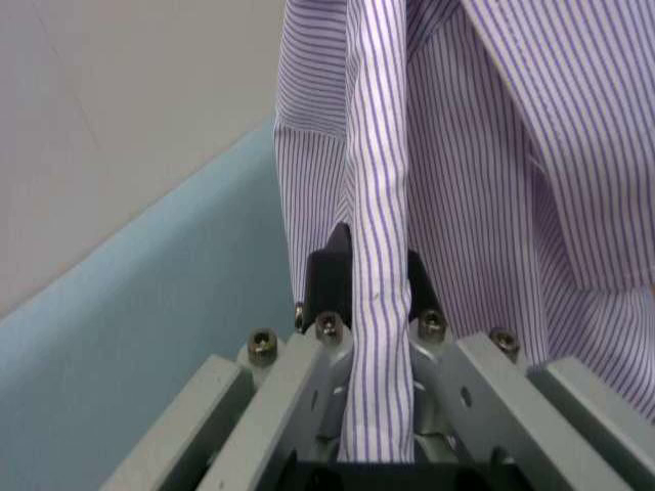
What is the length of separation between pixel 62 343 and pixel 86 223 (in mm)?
141

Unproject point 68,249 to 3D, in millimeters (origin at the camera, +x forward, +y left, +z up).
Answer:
(511, 399, -2)

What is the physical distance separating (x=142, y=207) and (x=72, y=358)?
0.693ft

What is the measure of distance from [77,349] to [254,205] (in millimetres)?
377

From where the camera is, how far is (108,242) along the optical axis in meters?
0.55

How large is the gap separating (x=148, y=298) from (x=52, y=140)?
229 mm

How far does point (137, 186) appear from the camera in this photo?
1.920 ft

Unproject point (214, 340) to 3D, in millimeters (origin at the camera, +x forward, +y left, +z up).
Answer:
(687, 229, -144)

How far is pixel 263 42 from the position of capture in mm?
780

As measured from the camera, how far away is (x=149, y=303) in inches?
23.01

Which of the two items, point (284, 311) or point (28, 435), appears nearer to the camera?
point (28, 435)

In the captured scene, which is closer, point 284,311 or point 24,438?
point 24,438

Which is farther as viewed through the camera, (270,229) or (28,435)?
(270,229)

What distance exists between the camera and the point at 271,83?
0.80 metres

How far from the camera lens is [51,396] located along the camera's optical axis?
1.588 ft

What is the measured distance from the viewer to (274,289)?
806 millimetres

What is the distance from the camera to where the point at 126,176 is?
0.57m

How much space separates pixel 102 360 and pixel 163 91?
36.7 cm

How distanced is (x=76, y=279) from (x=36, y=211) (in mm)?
91

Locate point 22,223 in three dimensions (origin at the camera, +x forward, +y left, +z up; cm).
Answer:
(46.8, 43.0, 2.5)

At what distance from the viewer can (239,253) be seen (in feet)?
2.37
